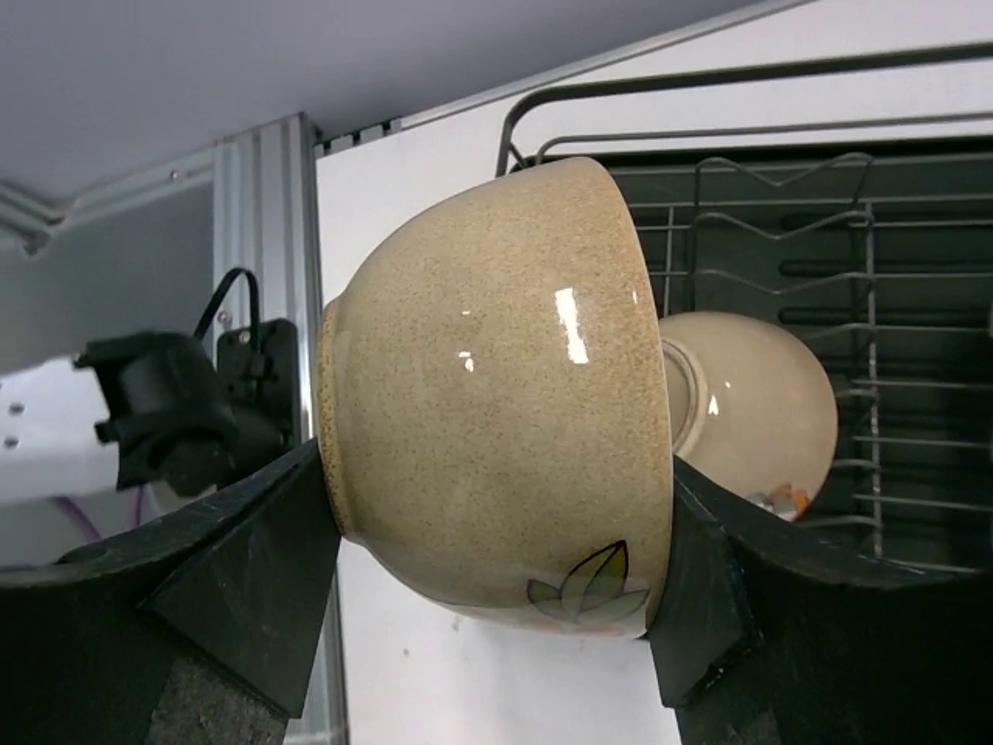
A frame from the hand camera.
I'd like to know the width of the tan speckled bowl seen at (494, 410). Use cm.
6.5cm.
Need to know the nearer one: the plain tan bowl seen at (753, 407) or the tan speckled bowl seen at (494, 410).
The tan speckled bowl.
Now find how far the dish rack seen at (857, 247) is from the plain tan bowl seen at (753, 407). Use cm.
18.3cm.
